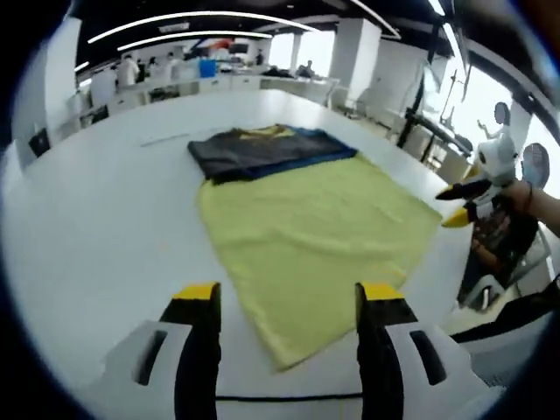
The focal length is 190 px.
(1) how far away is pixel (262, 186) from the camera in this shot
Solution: 25.7 centimeters
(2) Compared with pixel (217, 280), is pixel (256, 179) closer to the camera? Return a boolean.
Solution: false
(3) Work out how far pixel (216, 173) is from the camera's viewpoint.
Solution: 24.9 centimeters
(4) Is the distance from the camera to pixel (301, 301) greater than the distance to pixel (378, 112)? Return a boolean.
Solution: false
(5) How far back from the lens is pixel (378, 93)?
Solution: 382.2 centimeters
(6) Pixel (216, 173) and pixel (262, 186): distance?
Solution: 7.0 centimeters
